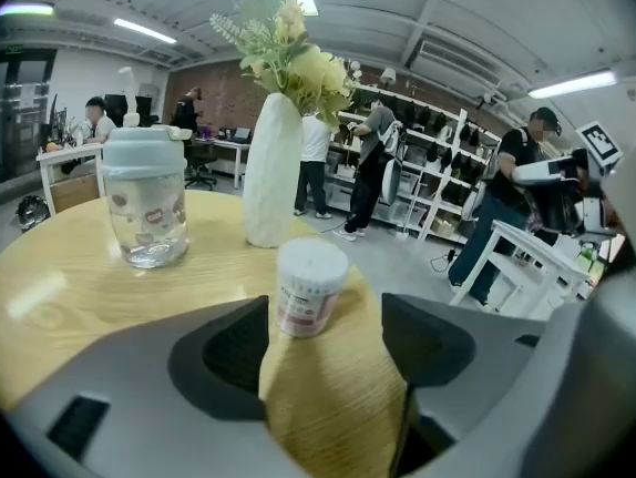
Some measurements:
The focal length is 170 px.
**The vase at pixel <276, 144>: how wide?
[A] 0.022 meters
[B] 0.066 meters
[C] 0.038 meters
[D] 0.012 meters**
B

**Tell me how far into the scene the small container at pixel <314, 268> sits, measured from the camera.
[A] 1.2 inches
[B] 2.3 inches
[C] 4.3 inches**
C

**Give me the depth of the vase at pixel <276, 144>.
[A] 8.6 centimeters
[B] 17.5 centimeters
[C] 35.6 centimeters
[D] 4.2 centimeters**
B

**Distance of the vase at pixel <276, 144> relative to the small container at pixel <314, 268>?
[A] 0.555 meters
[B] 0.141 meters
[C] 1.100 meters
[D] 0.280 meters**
B

